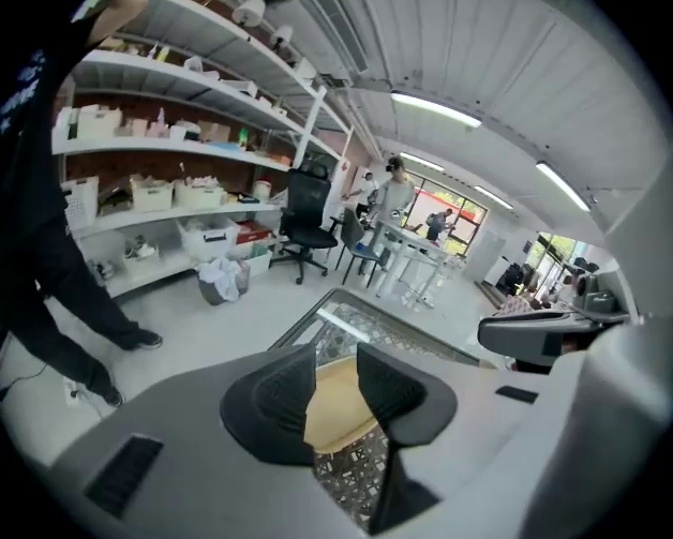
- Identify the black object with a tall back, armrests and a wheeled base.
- It is an office chair.
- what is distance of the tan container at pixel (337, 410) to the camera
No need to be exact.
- 0.2 m
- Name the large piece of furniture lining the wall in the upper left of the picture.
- A shelving unit
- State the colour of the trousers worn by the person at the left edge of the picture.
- Black
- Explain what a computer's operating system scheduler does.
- It decides which process or thread runs on the processor and when.
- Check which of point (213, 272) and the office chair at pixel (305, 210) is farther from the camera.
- the office chair at pixel (305, 210)
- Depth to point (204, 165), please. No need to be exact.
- 1.1 m
